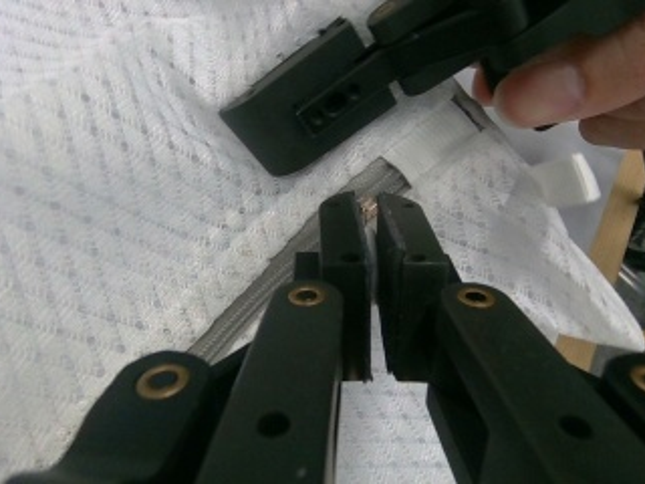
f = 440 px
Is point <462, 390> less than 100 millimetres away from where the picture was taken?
yes
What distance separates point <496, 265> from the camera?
about 157 millimetres
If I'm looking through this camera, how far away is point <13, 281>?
about 109 millimetres
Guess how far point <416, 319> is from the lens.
about 82 millimetres
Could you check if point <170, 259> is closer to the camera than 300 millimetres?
yes
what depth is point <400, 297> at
about 81 millimetres
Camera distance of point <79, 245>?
about 118 millimetres
